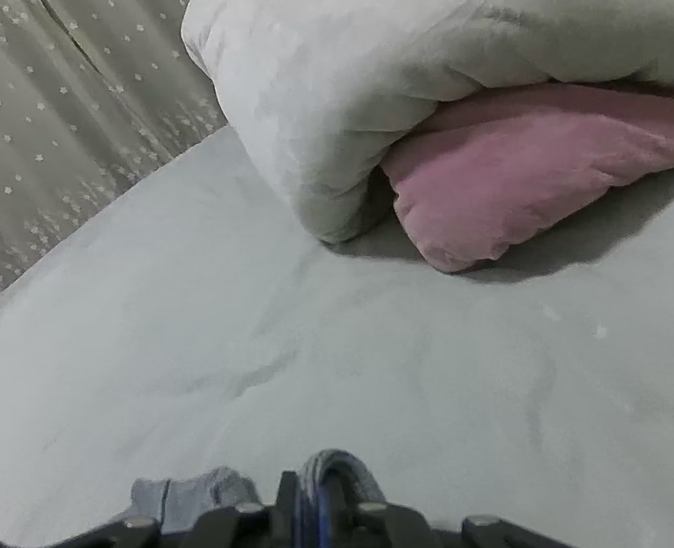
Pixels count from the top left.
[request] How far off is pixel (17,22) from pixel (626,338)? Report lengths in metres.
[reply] Approximately 2.659 meters.
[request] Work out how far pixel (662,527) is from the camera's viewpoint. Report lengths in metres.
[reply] Approximately 0.155 meters.
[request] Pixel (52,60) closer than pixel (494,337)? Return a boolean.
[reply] False
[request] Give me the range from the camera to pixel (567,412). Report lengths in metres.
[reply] Approximately 0.233 meters.
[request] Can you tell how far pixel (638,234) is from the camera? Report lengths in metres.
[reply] Approximately 0.322 meters.
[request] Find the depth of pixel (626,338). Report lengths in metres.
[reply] Approximately 0.252 meters.
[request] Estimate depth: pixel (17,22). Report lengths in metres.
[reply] Approximately 1.871 meters.
